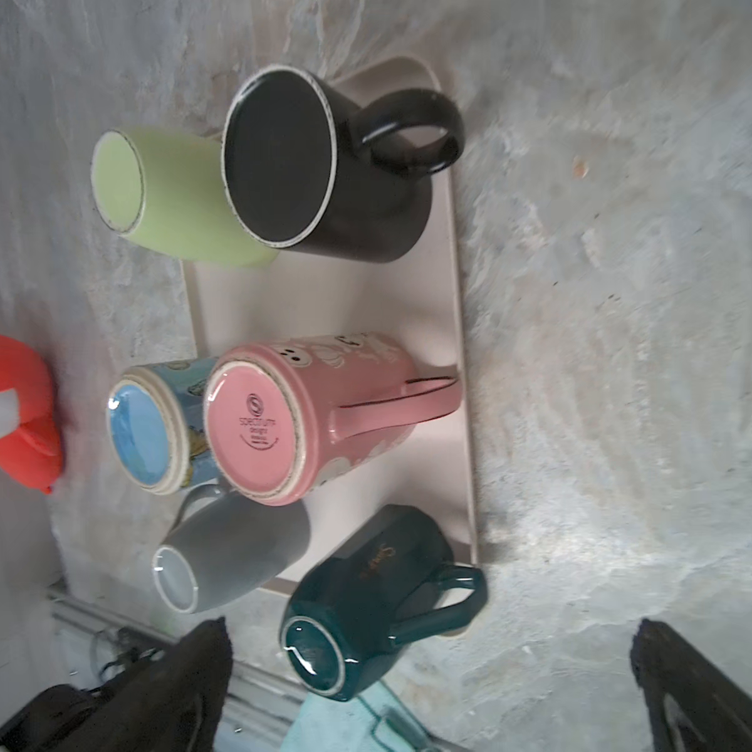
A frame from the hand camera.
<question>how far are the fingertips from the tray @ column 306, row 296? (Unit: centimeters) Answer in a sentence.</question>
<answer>The separation between the fingertips and the tray @ column 306, row 296 measures 30.6 cm.</answer>
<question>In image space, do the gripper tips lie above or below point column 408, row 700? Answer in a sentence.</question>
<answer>In the frame, the gripper tips are above point column 408, row 700.</answer>
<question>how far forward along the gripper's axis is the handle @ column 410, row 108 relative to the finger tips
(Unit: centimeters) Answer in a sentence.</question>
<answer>Measured along the approach axis, the fingertips are short of the handle @ column 410, row 108 by 17.5 cm.</answer>
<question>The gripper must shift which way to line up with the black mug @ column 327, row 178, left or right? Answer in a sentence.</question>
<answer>For alignment with the black mug @ column 327, row 178, the direction of travel is left.</answer>
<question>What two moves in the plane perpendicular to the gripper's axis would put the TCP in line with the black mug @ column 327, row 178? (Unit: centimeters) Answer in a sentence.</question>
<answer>Aligning the claw with the black mug @ column 327, row 178 in the gripper's own frame takes 5.5 cm to the left and 8.5 cm up.</answer>
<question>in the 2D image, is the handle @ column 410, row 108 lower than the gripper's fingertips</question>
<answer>No.</answer>
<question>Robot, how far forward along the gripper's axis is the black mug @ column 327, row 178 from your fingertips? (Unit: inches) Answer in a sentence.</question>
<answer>Counting only the direction the gripper points, the black mug @ column 327, row 178 is ahead of the jaw tips by 6.8 in.</answer>
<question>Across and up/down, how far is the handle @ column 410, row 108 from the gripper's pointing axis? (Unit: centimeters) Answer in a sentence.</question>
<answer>The sideways and vertical offset from the gripper's axis to the handle @ column 410, row 108 is 1.3 cm to the left and 11.4 cm up.</answer>
